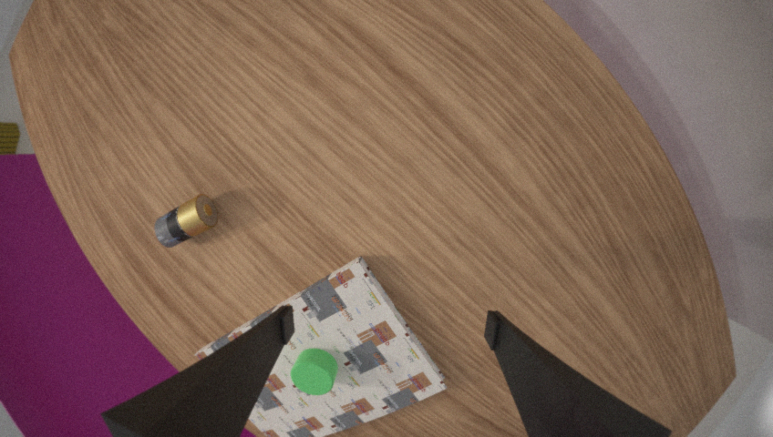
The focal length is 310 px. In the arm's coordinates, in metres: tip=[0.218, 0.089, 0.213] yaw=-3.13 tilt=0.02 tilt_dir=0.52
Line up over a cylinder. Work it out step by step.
Cylinder: at (314, 371)
Where the gripper would land: (393, 257)
Error right in the image ≈ -0.065 m
Error up in the image ≈ -0.095 m
Image right, in the arm's axes = (cos(yaw), sin(yaw)) = (cos(-3.13), sin(-3.13)) = (-1.000, -0.012)
Image up, in the arm's axes = (-sin(yaw), cos(yaw)) = (0.012, -1.000)
Move = error right × image right + error up × image up = -0.065 × (-1.000, -0.012) + (-0.095) × (0.012, -1.000) = (0.064, 0.096) m
Target = tip + move = (0.218, 0.089) + (0.064, 0.096) = (0.282, 0.185) m
Length of the move = √(0.064² + 0.096²) = 0.115 m
Lined up before the move (within 0.02 m)? 0.115 ≥ 0.02, so no
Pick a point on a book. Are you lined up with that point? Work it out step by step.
Book: at (357, 350)
Where the gripper would land: (393, 257)
Error right in the image ≈ -0.030 m
Error up in the image ≈ -0.085 m
Image right, in the arm's axes = (cos(yaw), sin(yaw)) = (cos(-3.13), sin(-3.13)) = (-1.000, -0.012)
Image up, in the arm's axes = (-sin(yaw), cos(yaw)) = (0.012, -1.000)
Move = error right × image right + error up × image up = -0.030 × (-1.000, -0.012) + (-0.085) × (0.012, -1.000) = (0.029, 0.085) m
Target = tip + move = (0.218, 0.089) + (0.029, 0.085) = (0.247, 0.174) m
Length of the move = √(0.029² + 0.085²) = 0.090 m
Lined up (within 0.02 m)? 0.090 ≥ 0.02, so no
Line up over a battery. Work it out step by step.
Battery: at (186, 221)
Where the gripper would land: (393, 257)
Error right in the image ≈ -0.184 m
Error up in the image ≈ 0.031 m
Image right, in the arm's axes = (cos(yaw), sin(yaw)) = (cos(-3.13), sin(-3.13)) = (-1.000, -0.012)
Image up, in the arm's axes = (-sin(yaw), cos(yaw)) = (0.012, -1.000)
Move = error right × image right + error up × image up = -0.184 × (-1.000, -0.012) + 0.031 × (0.012, -1.000) = (0.184, -0.029) m
Target = tip + move = (0.218, 0.089) + (0.184, -0.029) = (0.402, 0.060) m
Length of the move = √(0.184² + (-0.029)²) = 0.186 m
Lined up before the move (within 0.02 m)? 0.186 ≥ 0.02, so no
